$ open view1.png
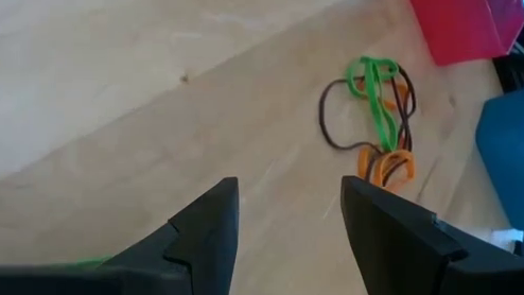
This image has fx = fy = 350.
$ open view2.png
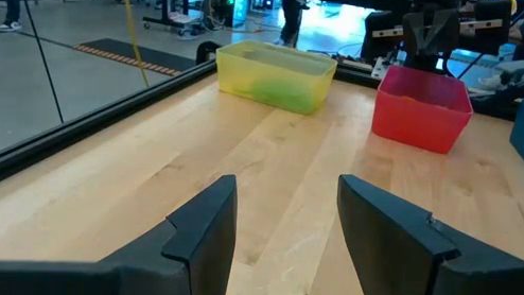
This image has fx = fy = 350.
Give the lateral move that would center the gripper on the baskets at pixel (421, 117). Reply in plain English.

For the fingers to line up with the baskets at pixel (421, 117), the hand should shift 21.7 centimeters to the right.

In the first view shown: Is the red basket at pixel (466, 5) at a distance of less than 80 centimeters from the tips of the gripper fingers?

Yep.

